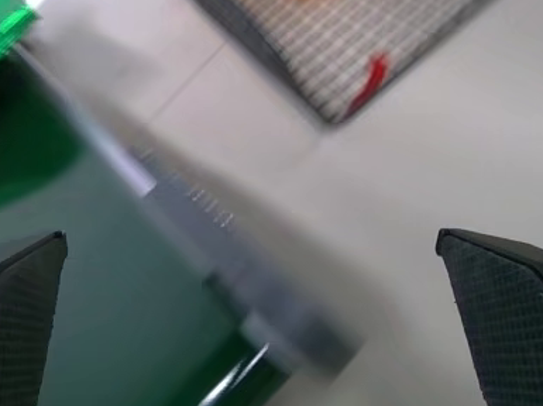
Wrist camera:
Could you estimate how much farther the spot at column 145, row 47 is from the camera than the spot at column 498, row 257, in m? About 0.339 meters
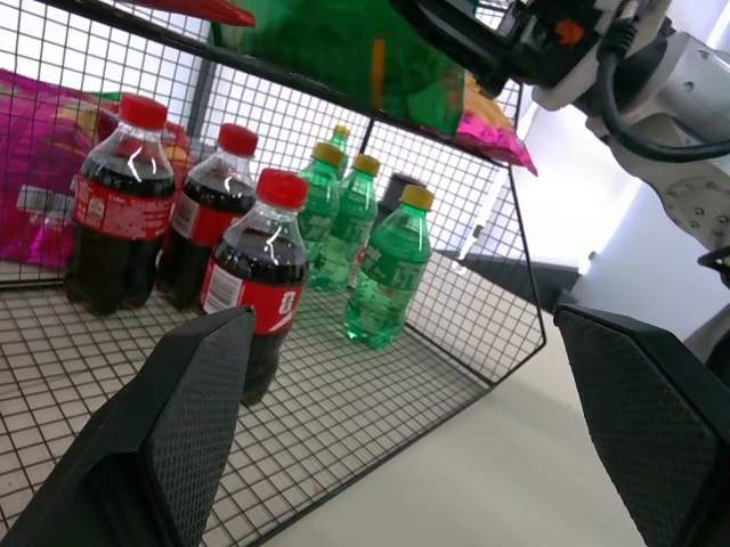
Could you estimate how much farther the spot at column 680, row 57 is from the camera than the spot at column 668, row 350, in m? About 0.143 meters
